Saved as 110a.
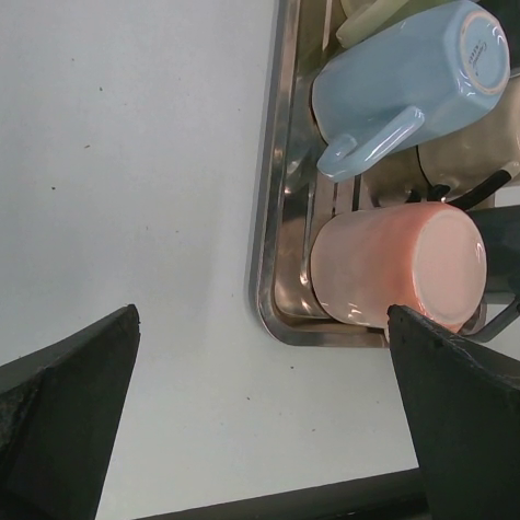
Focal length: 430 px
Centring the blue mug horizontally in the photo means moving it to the left.
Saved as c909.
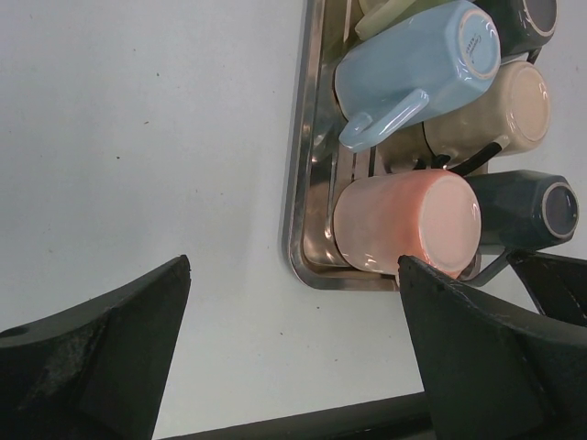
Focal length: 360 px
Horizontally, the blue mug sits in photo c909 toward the right.
